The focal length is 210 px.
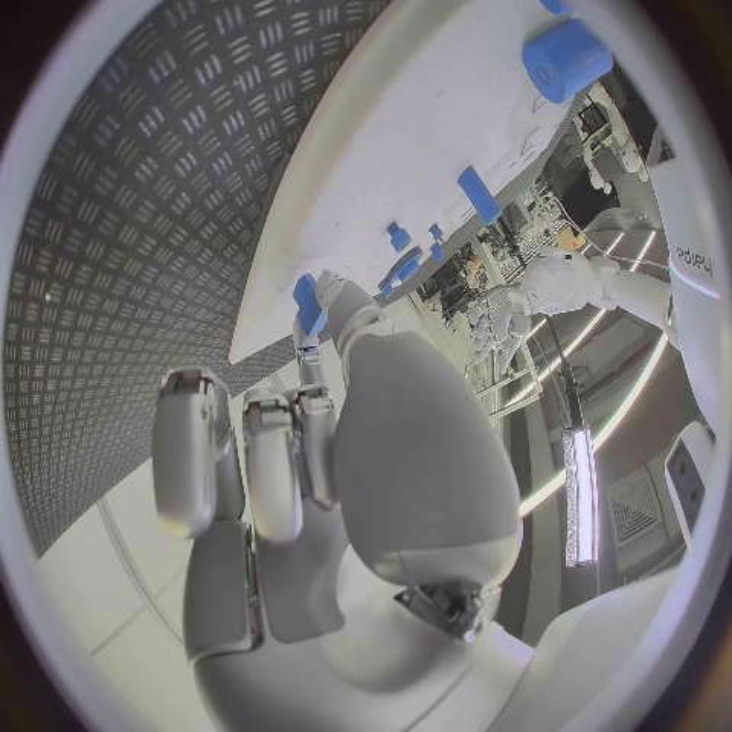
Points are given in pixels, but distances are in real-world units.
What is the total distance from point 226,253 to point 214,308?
3.5cm

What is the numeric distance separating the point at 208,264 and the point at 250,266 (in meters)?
0.03

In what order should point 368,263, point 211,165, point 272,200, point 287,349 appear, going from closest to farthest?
point 211,165 → point 272,200 → point 368,263 → point 287,349

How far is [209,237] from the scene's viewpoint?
0.07 m

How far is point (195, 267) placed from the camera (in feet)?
0.23

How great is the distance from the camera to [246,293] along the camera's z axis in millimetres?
109

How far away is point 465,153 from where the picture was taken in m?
0.10

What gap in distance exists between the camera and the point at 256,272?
98 millimetres

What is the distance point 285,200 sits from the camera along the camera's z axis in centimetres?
7.2

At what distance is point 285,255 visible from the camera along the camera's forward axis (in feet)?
0.33

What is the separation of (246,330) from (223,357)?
0.04 m

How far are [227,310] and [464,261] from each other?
2.20m

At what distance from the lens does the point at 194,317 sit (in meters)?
0.09

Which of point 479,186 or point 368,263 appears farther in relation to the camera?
point 368,263

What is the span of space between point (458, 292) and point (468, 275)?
0.18 m

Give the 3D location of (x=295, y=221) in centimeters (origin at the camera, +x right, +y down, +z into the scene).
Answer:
(-3.0, -5.3, 8.3)

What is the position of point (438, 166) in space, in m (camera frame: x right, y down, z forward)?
(0.047, -0.096, 0.097)

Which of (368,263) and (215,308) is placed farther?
(368,263)

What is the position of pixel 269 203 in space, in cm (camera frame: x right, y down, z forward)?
(-4.0, -5.7, 7.5)

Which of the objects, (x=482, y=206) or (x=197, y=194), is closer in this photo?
(x=197, y=194)

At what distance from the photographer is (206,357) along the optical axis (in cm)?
13.3

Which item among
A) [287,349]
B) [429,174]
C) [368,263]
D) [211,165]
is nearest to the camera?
[211,165]
